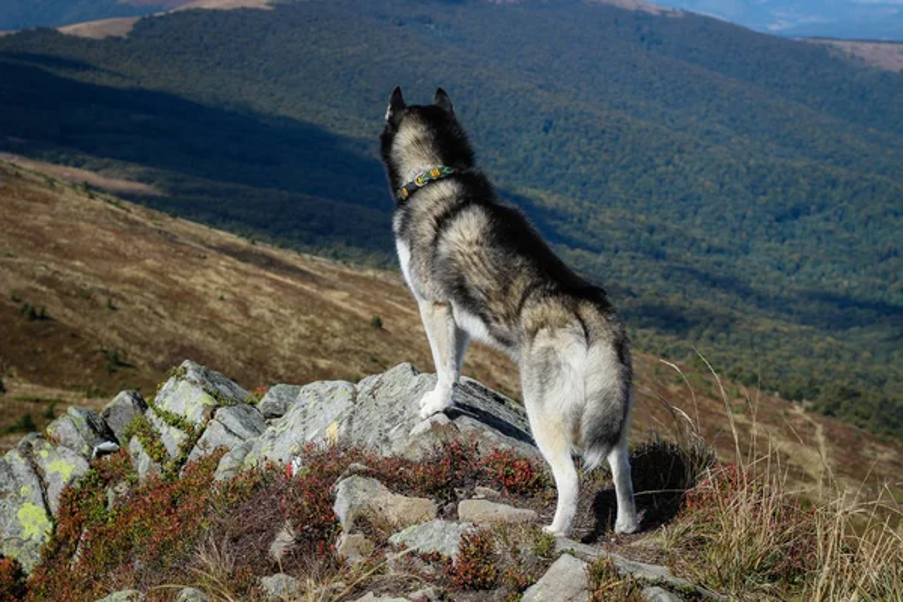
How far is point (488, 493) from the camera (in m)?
8.719
